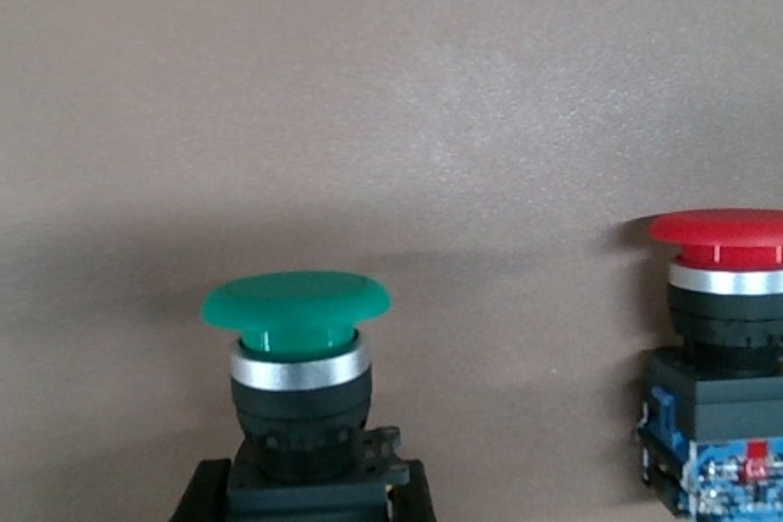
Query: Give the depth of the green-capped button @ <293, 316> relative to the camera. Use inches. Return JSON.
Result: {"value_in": 5}
